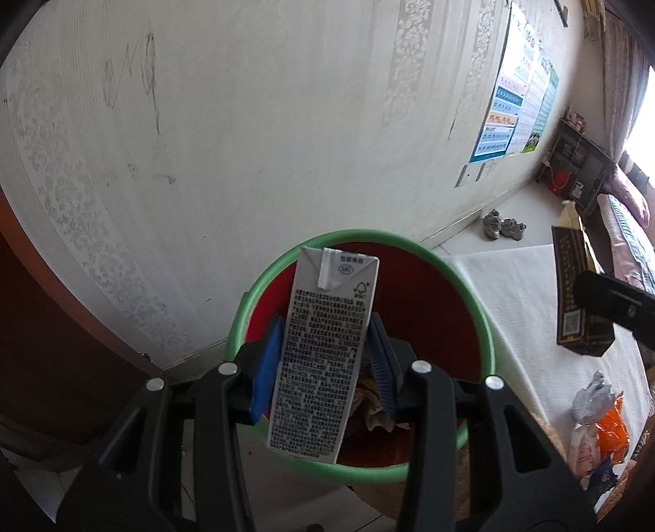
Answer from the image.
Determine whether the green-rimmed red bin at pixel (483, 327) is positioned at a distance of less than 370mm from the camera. yes
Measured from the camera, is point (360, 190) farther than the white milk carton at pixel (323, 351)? yes
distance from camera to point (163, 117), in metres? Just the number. 0.196
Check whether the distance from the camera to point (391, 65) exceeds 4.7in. yes
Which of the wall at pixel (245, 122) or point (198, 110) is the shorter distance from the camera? point (198, 110)
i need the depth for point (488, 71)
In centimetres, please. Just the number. 40.5
